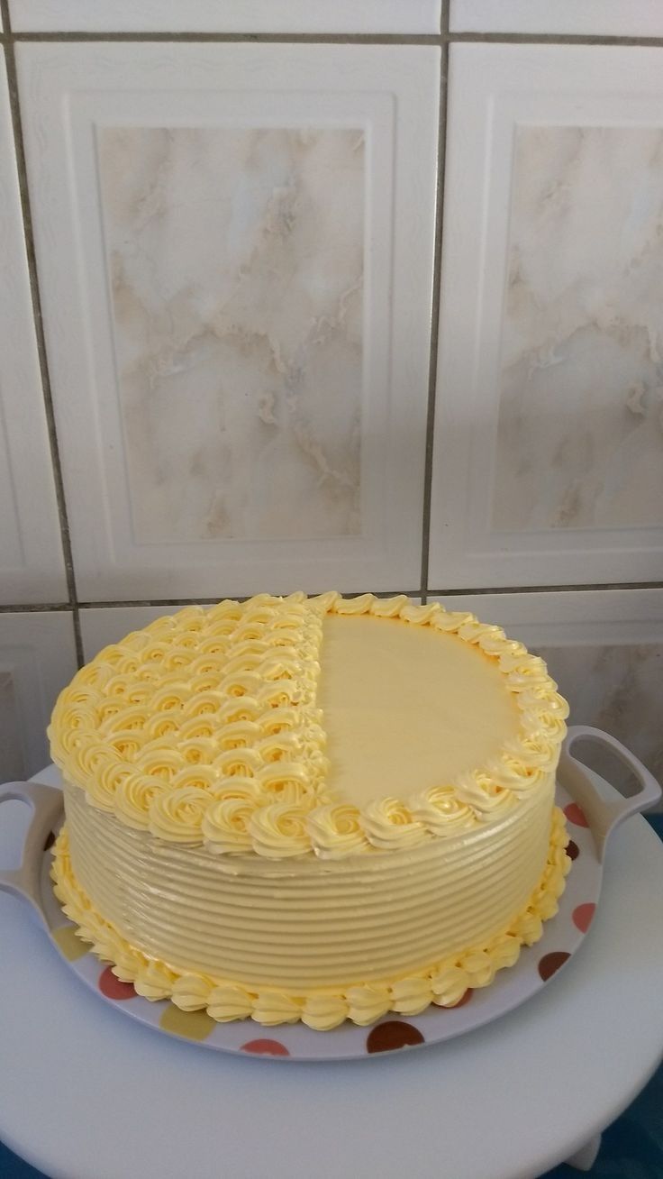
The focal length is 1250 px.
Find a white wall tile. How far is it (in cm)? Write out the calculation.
Location: (234, 308)
Edge pixels: (221, 49), (253, 590)
Size in the image = √((253 − 221)² + (590 − 49)²) = 542 px
Real size ≈ 31.8 cm
Depth = focal length × real size / size in the image = 1250 × 31.8 / 542 = 73.3 cm
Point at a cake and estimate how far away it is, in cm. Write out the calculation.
Location: (310, 808)
Edge pixels: (66, 815), (554, 797)
Size in the image = √((554 − 66)² + (815 − 797)²) = 488 px
Real size ≈ 22.9 cm
Depth = focal length × real size / size in the image = 1250 × 22.9 / 488 = 58.7 cm
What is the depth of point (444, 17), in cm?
68.8
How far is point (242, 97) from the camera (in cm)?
69.5
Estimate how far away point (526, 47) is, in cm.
69.6
